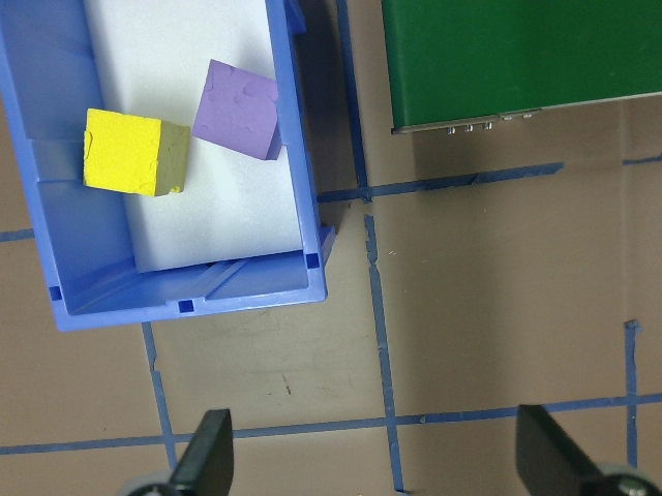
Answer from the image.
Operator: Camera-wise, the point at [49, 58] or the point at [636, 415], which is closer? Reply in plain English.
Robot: The point at [49, 58] is nearer the lens.
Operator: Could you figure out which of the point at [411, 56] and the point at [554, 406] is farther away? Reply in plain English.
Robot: My answer is the point at [554, 406].
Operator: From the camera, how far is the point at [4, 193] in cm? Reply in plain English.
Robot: I'd say 48.1 centimetres.
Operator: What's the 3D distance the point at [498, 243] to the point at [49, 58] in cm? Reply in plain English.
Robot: About 40.6 centimetres apart.
